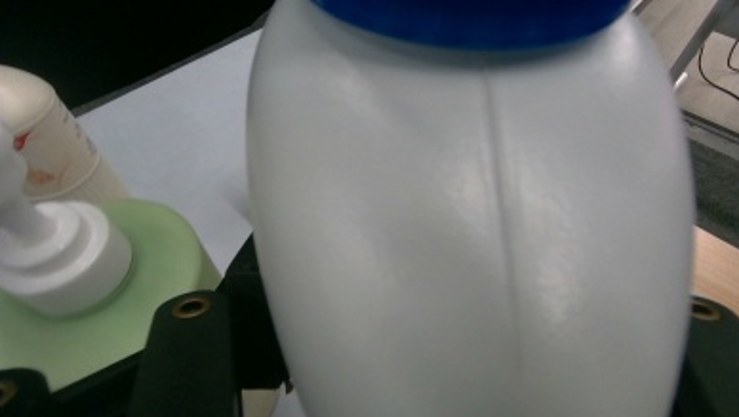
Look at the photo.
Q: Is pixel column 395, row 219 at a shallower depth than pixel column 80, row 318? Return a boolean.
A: true
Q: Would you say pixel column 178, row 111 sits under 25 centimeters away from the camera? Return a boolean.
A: false
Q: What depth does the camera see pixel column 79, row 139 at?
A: The depth is 26.9 centimeters.
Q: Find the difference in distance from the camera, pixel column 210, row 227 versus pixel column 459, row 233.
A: 33.2 centimeters farther.
